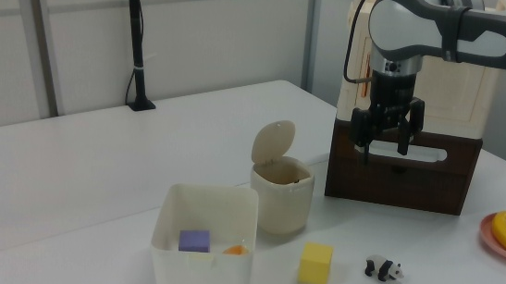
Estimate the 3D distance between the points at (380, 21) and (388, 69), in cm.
15.1
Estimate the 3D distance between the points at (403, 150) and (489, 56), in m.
0.377
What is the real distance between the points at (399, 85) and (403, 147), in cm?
15.2
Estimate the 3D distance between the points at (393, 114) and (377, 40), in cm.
21.8
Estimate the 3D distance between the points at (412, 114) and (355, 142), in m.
0.136
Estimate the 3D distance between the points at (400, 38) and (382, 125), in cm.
23.4
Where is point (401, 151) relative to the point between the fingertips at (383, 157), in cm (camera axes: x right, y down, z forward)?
3.6, -1.4, 1.9
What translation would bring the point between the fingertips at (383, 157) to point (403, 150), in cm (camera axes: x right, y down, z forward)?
4.0, -1.5, 1.1
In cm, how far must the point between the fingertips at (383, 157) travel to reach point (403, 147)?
4.5
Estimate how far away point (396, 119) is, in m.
0.994
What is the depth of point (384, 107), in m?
0.967
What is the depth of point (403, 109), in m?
0.991
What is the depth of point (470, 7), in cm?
79.4
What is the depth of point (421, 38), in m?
0.738
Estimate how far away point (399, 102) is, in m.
0.944
